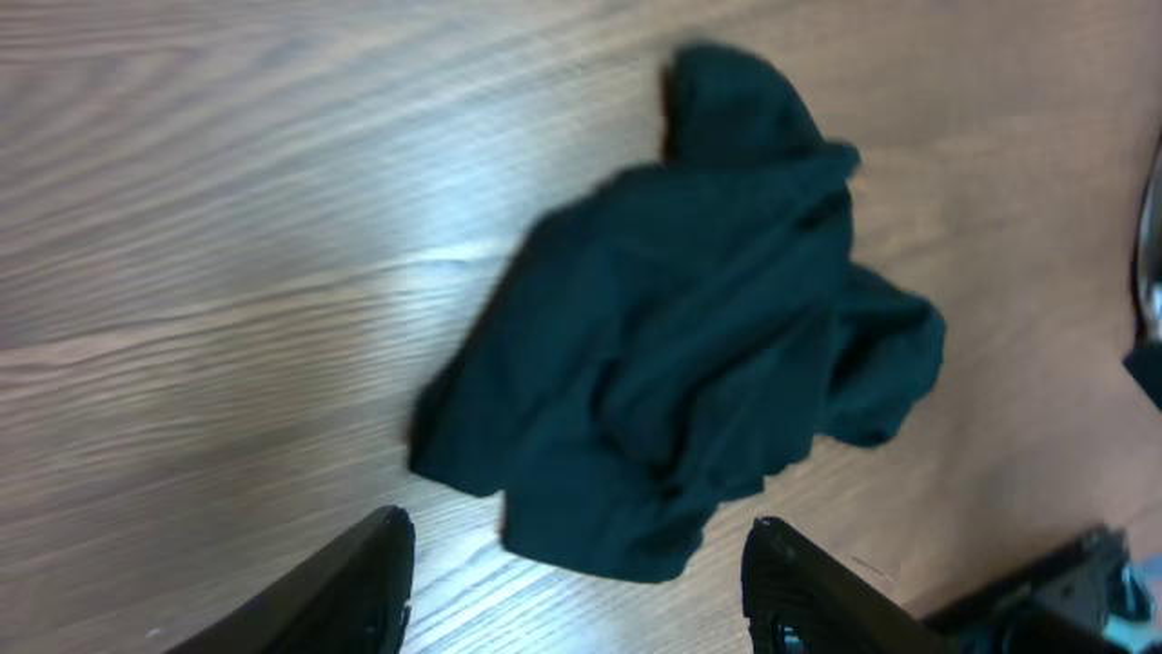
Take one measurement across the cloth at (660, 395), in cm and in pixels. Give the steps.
Actual size: about 31.9 cm
Endpoints: (527, 557), (856, 158)
Size in pixels = sqrt((856 - 527)^2 + (557 - 158)^2) = 517 px
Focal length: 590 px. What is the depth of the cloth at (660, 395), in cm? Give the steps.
Distance = focal length * actual size / size in pixels = 590 * 31.9 / 517 = 36.4 cm
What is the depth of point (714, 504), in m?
0.377
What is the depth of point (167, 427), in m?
0.292
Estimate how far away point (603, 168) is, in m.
0.356
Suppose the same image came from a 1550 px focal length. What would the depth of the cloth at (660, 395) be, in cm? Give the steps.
Distance = focal length * actual size / size in pixels = 1550 * 31.9 / 517 = 95.6 cm
